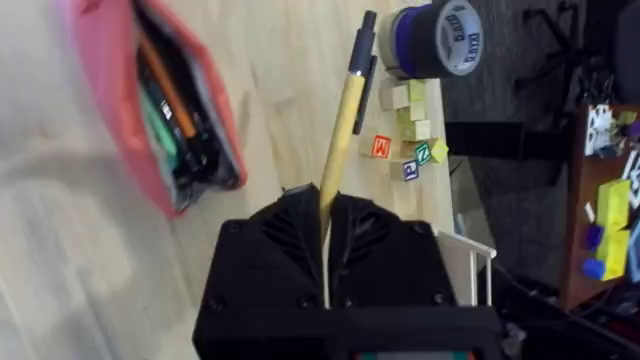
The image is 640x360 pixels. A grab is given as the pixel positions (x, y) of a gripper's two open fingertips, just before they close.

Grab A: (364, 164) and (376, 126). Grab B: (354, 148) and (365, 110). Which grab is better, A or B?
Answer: A

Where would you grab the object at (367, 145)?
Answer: [[365, 169], [375, 122]]

